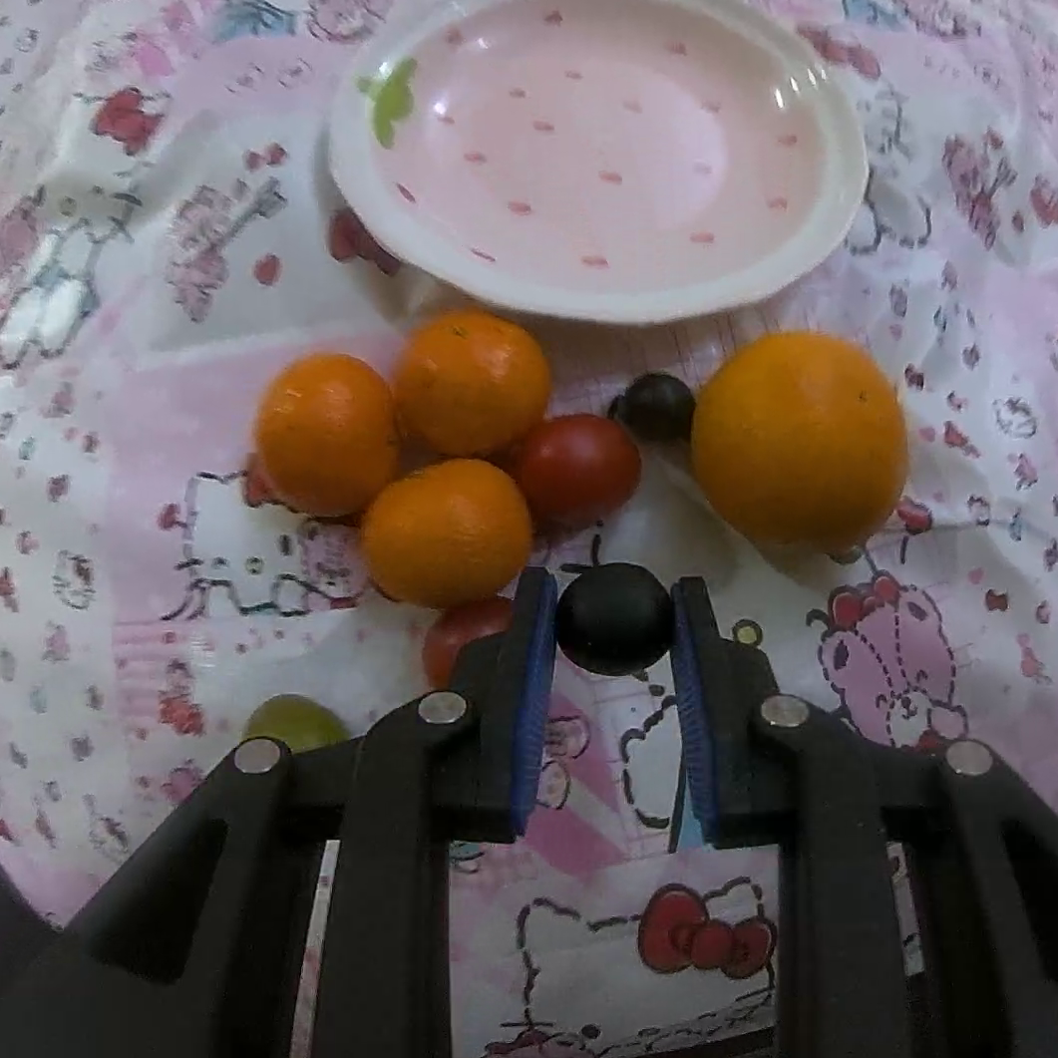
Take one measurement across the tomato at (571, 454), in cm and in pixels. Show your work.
Real size: about 3.1 cm
Opposite edges: (553, 418), (603, 517)
Size in pixels = sqrt((603 - 553)^2 + (517 - 418)^2) = 111 px
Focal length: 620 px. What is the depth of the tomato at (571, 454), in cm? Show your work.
Depth = focal length * real size / size in pixels = 620 * 3.1 / 111 = 17.3 cm
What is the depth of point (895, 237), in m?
0.223
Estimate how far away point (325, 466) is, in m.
0.153
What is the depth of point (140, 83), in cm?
18.4
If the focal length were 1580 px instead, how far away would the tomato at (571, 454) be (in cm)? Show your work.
Depth = focal length * real size / size in pixels = 1580 * 3.1 / 111 = 44.1 cm
